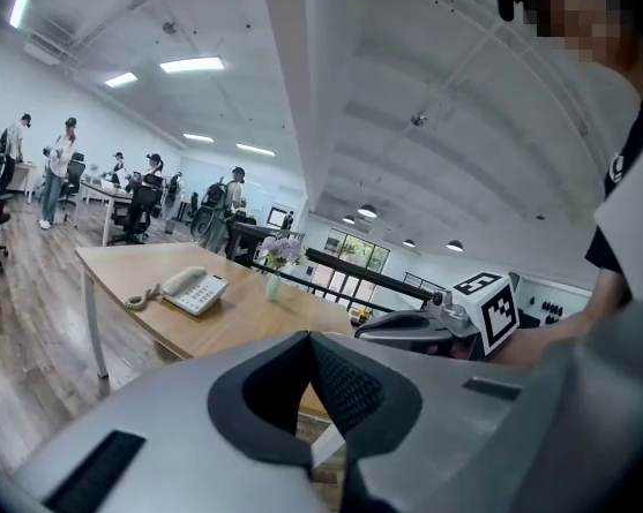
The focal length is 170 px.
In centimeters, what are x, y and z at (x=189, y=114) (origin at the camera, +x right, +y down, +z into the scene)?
(-367.2, -403.9, 325.6)

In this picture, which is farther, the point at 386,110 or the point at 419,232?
the point at 419,232

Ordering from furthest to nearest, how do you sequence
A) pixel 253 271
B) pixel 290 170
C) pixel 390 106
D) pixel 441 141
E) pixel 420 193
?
1. pixel 290 170
2. pixel 420 193
3. pixel 441 141
4. pixel 390 106
5. pixel 253 271

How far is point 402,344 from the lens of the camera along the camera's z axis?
0.556 ft

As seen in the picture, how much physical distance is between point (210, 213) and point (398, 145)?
3905 millimetres

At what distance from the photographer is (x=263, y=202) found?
533.9cm

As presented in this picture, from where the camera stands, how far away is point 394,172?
13.774 feet

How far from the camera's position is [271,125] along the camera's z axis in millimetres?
3763

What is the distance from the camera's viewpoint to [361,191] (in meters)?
5.65

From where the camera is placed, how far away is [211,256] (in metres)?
1.02

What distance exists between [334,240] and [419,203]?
10.101 ft

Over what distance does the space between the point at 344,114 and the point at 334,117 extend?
21.7 centimetres

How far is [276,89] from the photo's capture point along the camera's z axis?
8.120ft

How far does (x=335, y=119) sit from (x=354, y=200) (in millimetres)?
3208

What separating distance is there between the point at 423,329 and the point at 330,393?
0.521 ft

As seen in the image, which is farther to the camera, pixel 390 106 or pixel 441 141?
pixel 441 141

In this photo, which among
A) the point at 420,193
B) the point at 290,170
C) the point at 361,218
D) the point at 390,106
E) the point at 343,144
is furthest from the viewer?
the point at 361,218

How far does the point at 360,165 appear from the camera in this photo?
4.39 m

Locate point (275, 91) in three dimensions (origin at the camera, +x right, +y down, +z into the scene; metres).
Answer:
(-0.852, -3.259, 2.544)

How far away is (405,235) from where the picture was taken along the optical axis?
250.18 inches

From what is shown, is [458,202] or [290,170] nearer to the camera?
[458,202]

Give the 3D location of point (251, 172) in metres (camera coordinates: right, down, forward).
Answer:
(-2.342, -2.841, 5.201)

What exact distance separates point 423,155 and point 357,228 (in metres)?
3.38
